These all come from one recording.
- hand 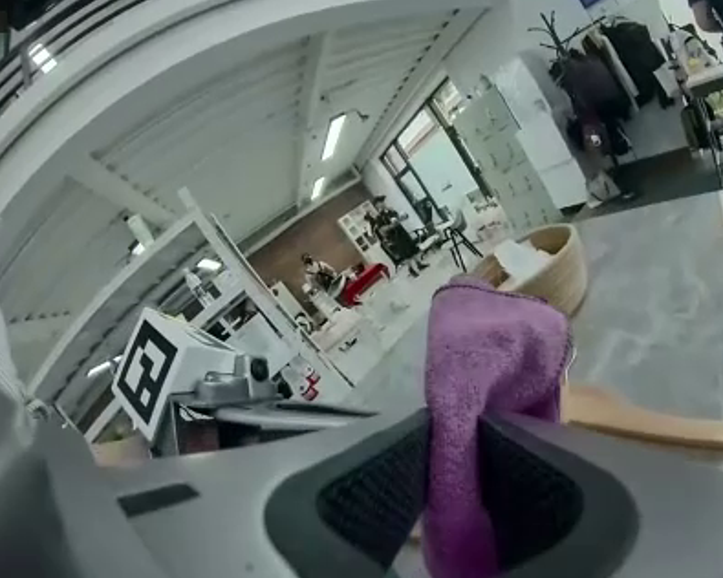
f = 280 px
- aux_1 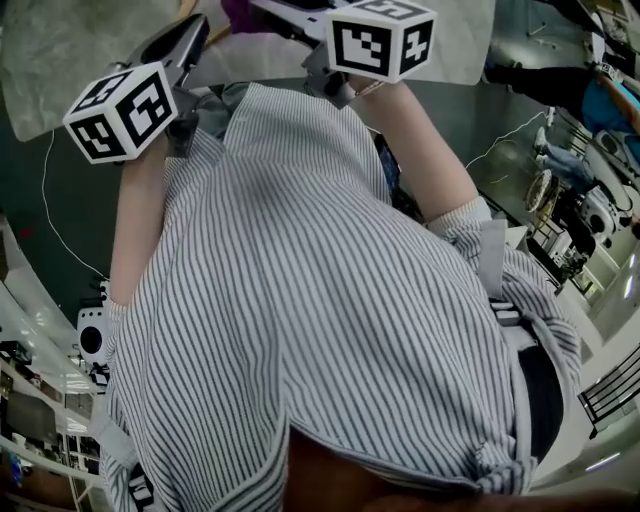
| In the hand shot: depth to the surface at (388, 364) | 1.9 ft |
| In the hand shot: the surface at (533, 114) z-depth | 6.8 ft |
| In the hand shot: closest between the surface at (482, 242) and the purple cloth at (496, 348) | the purple cloth at (496, 348) |
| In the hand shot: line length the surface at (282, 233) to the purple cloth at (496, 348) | 17.7 ft |
